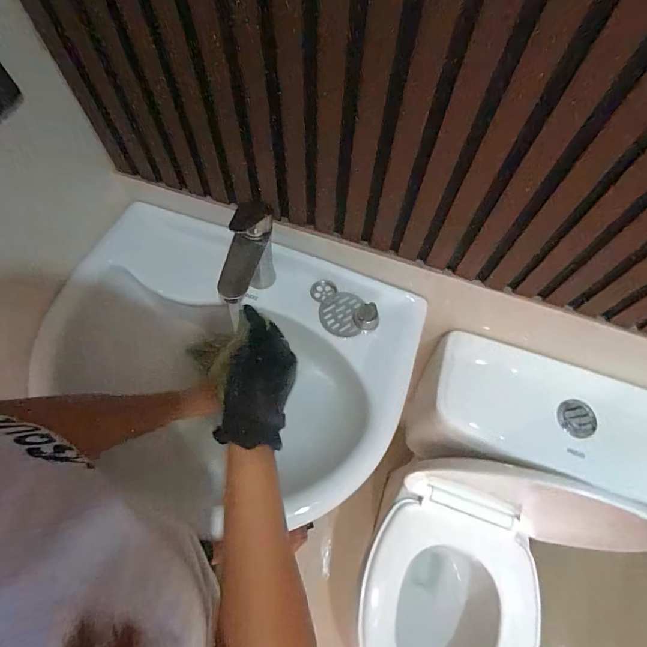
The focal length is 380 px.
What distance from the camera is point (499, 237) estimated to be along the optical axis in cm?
43.8

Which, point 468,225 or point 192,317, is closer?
point 468,225

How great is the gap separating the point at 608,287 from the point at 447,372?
24.0cm

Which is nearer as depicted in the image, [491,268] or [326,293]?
[491,268]

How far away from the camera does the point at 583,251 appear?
1.351 feet

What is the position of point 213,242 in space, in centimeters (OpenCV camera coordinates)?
(-17.2, -12.8, 60.2)

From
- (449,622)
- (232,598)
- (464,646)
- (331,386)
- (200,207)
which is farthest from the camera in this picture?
(449,622)

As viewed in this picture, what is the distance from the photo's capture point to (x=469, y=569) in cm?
91.6

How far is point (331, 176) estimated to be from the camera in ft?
1.511

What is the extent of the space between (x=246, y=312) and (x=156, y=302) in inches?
11.44

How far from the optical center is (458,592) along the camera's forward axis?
0.894 m

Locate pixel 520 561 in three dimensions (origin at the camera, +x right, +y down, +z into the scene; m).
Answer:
(0.393, 0.474, 0.763)

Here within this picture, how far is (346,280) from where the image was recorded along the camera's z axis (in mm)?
577

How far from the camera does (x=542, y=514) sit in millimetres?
700

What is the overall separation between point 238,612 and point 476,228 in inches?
16.90

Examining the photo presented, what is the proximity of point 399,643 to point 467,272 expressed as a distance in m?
0.876

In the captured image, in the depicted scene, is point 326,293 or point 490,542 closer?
point 326,293

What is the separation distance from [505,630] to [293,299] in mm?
744

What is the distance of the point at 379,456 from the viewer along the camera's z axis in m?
0.488

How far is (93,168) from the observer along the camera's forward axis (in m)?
0.524

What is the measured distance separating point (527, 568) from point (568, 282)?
2.047ft

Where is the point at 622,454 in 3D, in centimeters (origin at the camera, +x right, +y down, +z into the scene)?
(42.4, 18.6, 54.3)

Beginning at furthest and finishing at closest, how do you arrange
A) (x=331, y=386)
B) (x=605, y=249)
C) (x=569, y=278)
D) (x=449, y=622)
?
(x=449, y=622) > (x=331, y=386) > (x=569, y=278) > (x=605, y=249)
